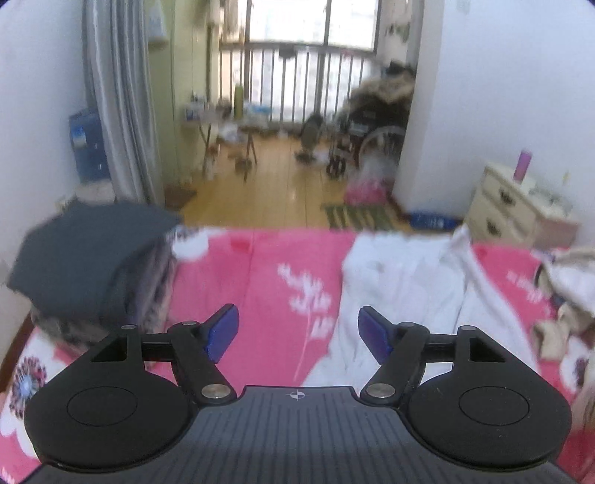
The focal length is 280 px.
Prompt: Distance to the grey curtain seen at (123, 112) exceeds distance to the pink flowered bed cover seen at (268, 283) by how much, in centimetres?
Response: 51.6 centimeters

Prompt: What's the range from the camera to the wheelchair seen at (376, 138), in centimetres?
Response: 172.4 centimeters

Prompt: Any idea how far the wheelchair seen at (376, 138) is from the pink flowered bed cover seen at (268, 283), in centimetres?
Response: 155.8 centimeters

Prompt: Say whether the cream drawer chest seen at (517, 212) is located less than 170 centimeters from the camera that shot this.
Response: Yep

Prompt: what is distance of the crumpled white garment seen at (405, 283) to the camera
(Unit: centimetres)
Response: 50.4 centimeters

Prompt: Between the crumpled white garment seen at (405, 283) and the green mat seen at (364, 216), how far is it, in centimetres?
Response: 62.8 centimeters

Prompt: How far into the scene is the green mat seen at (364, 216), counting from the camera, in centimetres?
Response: 110.0 centimeters

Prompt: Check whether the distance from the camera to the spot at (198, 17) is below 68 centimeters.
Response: Nope

